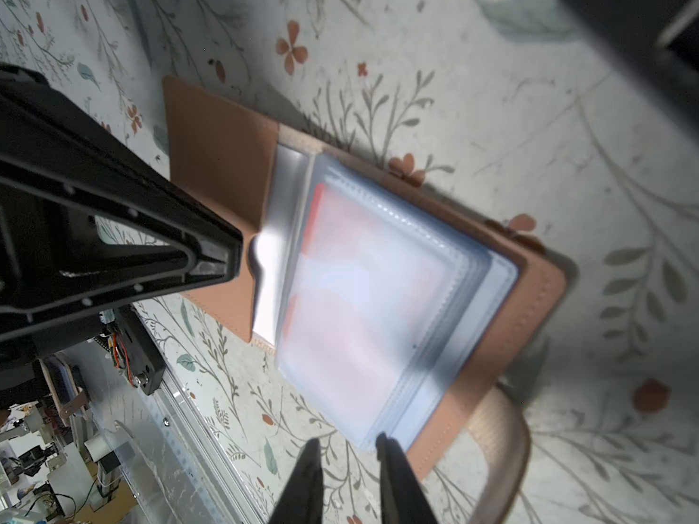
For a straight-on approach to the red credit card at x=358, y=274, shift the end effector 0.0 centimeters to the right and 4.1 centimeters up.
The forward distance from the fingertips along the gripper's pointing direction to the red credit card at x=358, y=274 is 3.3 centimeters.
